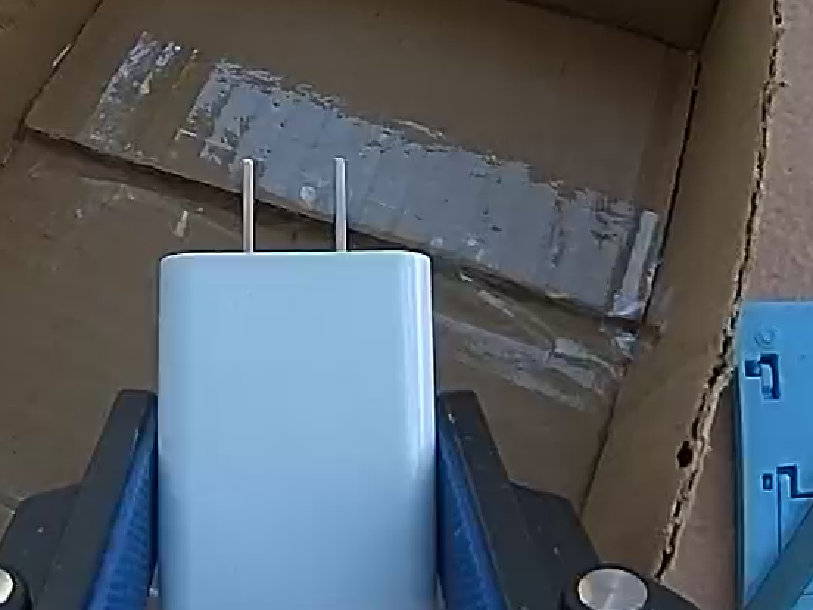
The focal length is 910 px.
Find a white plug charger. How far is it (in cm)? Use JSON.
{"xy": [292, 358], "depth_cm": 11.1}
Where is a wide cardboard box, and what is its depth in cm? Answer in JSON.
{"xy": [505, 0], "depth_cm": 22.8}
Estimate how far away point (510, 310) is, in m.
0.186
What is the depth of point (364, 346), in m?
0.111
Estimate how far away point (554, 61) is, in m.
0.216
